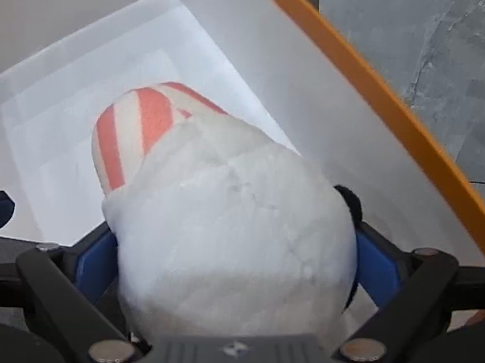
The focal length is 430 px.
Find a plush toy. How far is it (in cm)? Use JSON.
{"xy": [229, 233], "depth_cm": 9.7}
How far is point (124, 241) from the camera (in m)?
0.104
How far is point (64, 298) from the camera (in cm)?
7.0
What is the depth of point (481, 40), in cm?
82.1
